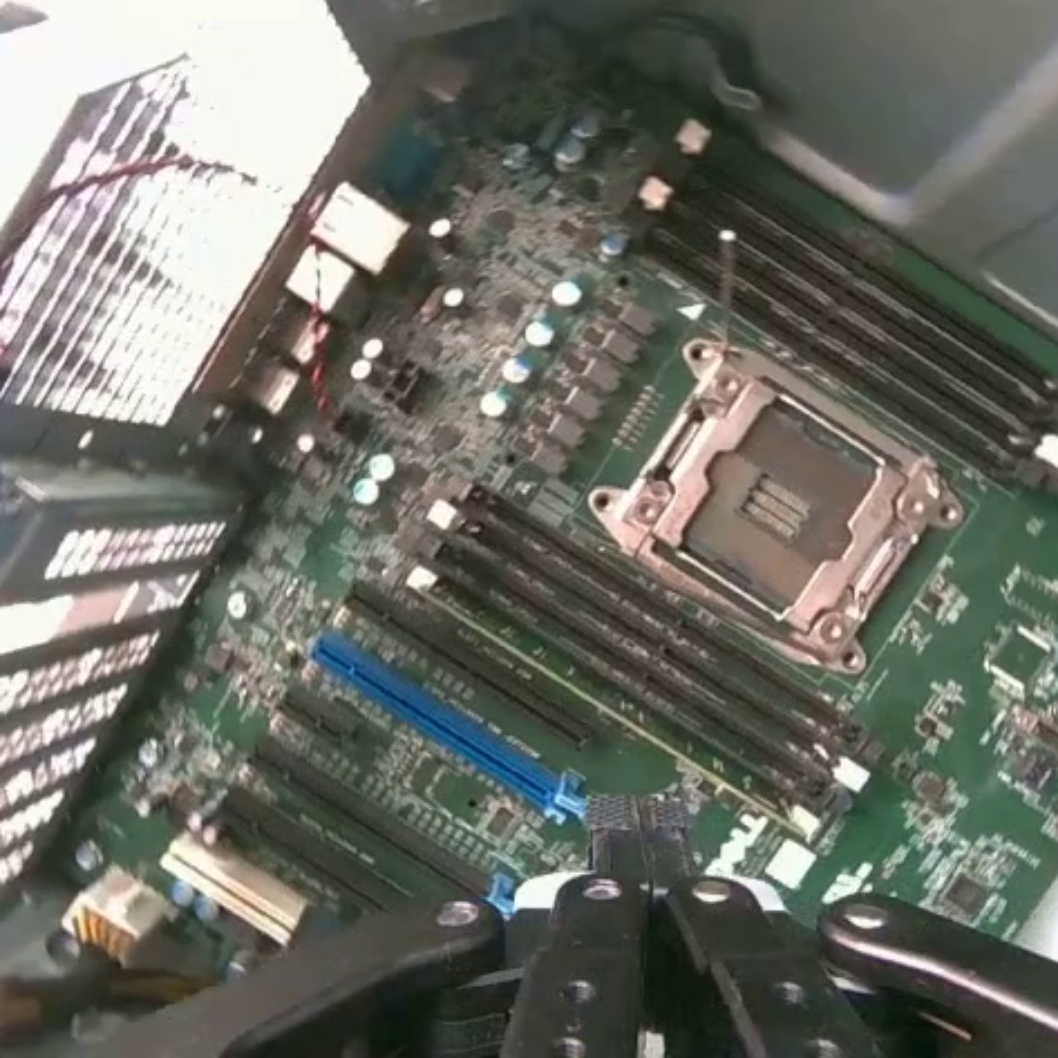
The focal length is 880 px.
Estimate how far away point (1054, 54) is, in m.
0.175
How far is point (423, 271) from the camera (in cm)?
28.2
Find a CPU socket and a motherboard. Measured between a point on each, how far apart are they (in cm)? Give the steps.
CPU socket: pixel (772, 508), depth: about 28.2 cm
Motherboard: pixel (667, 488), depth: about 28.1 cm
Offset across the image: about 3.4 cm
Depth offset = 28.2 - 28.1 = 0.1 cm
Straight-line distance = sqrt(offset across the image^2 + depth offset^2) = sqrt(3.4^2 + 0.1^2) = 3.4 cm
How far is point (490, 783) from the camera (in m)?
0.290
